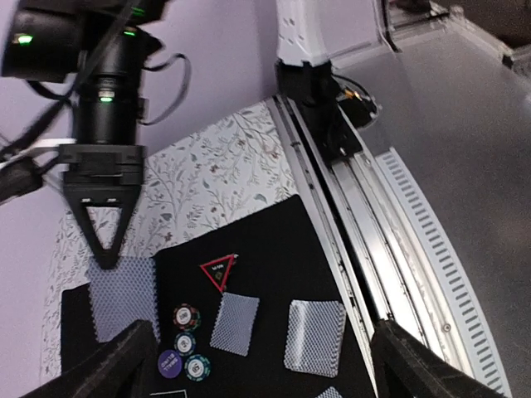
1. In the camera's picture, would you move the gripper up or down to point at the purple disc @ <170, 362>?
Down
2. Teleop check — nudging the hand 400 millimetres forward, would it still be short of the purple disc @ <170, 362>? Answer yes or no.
No
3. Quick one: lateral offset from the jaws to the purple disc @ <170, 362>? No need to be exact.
143 millimetres to the left
